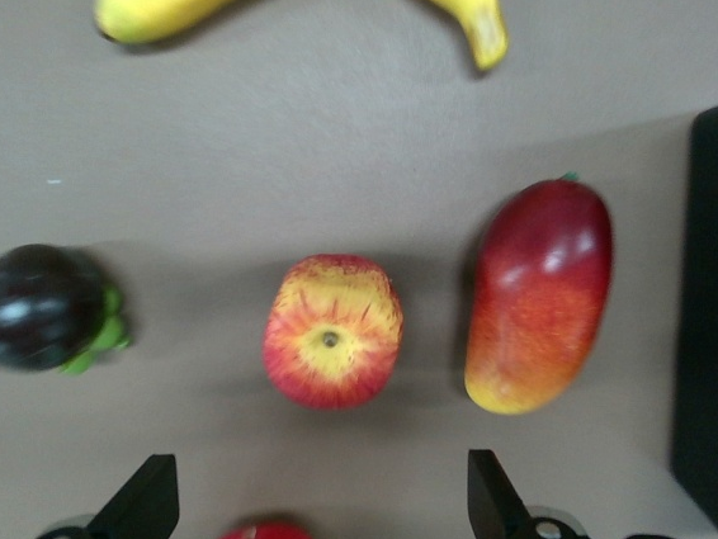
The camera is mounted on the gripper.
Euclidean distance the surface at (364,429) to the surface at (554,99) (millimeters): 209
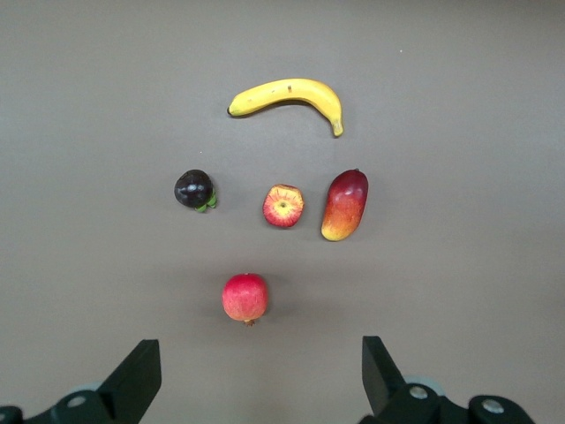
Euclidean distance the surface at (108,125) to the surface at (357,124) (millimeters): 421
